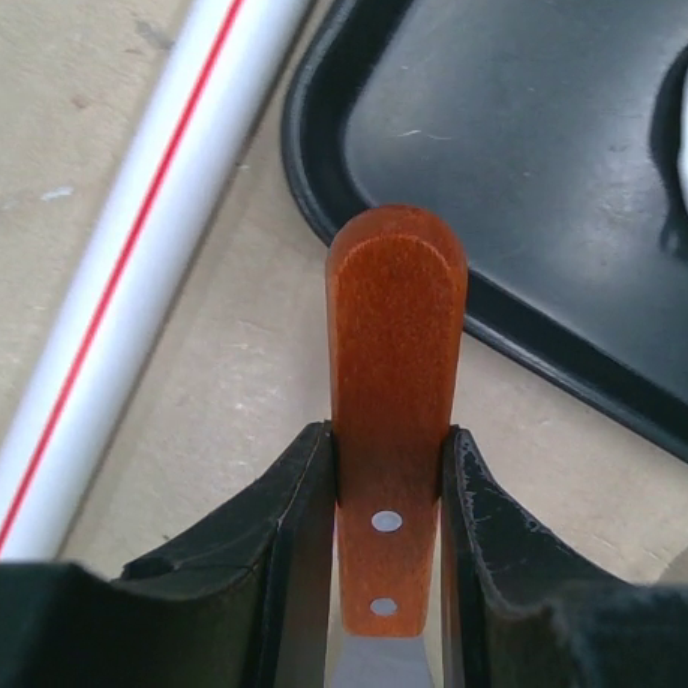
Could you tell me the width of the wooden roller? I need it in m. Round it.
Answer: 0.02 m
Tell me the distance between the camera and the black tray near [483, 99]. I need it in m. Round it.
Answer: 0.19 m
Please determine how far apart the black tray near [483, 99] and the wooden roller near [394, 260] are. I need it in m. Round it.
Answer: 0.10 m
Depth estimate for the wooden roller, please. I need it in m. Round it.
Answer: 0.11 m
